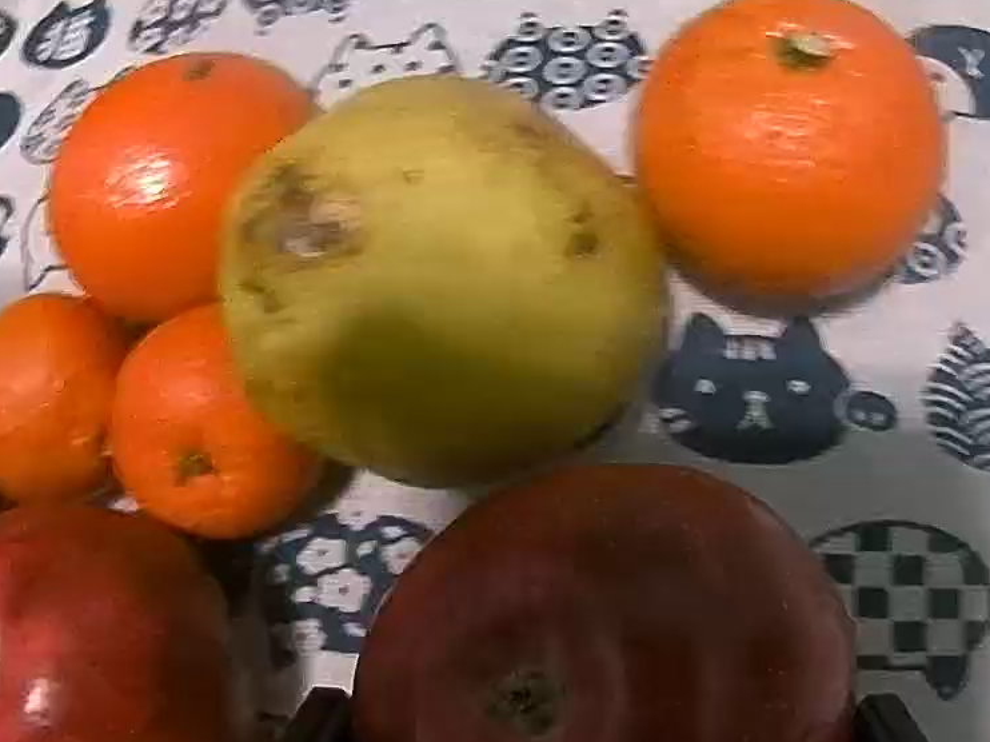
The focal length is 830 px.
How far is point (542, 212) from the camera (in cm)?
10.9
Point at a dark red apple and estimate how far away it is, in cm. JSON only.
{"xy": [606, 702], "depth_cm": 8.6}
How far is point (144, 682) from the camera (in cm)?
10.6
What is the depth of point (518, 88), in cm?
18.7
